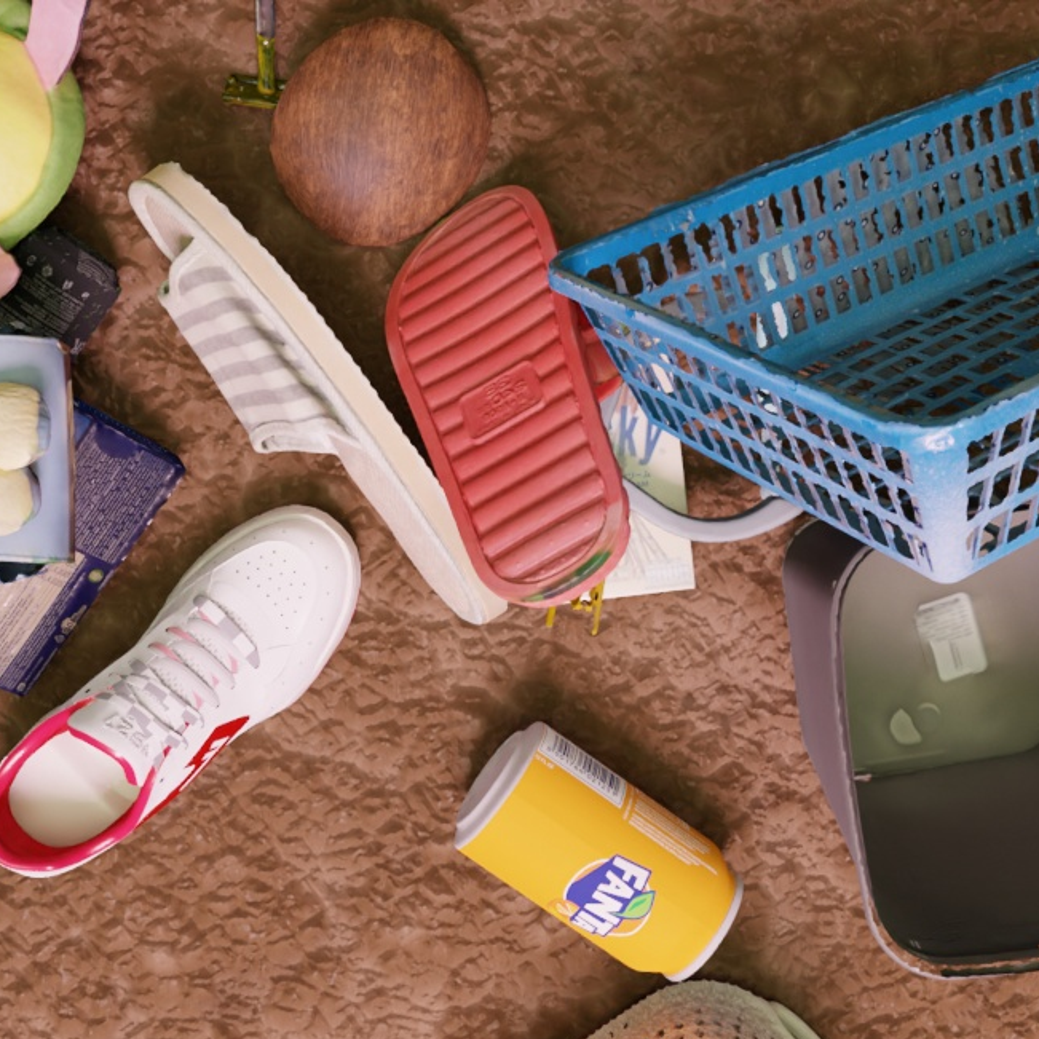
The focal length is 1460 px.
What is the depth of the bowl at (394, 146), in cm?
72.4
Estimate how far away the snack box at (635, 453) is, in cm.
76.8
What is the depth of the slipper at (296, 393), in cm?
71.9
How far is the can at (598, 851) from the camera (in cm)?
77.0
